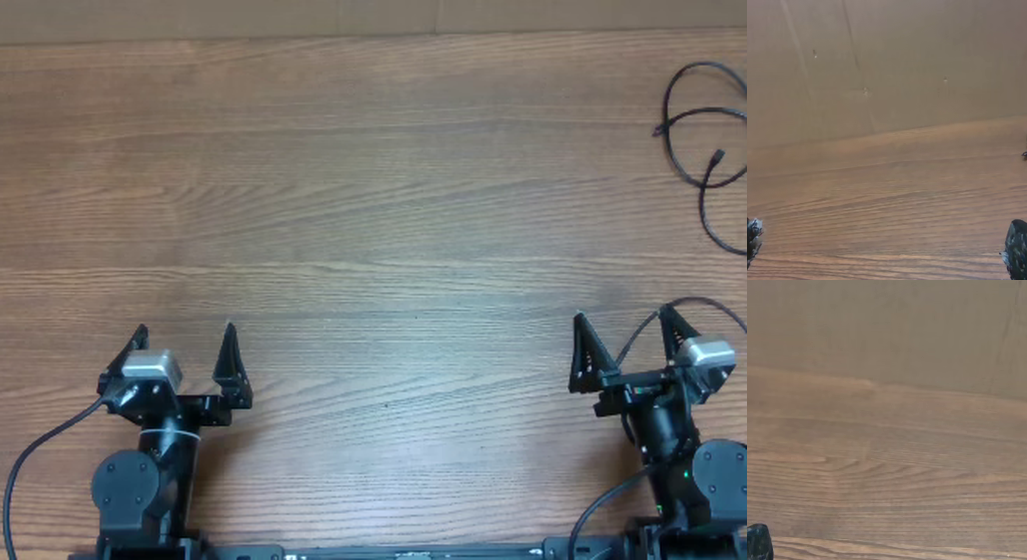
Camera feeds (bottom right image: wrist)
**Question:** How far away does the brown cardboard wall near (915, 310) sit from the point where this was shot? In cm, please. A rough figure will do. Tell me briefly.
**Answer:** The brown cardboard wall near (915, 310) has a depth from the camera of 57 centimeters.

**Question:** What distance separates pixel (747, 403) from the camera? In cm, please. A rough figure will do. Tell me briefly.
**Answer:** The distance from the camera to pixel (747, 403) is 51 centimeters.

**Question:** How far back from the lens is pixel (876, 323)? In cm, please. A rough figure will do. Tell me briefly.
**Answer:** The distance between the lens and pixel (876, 323) is 59 centimeters.

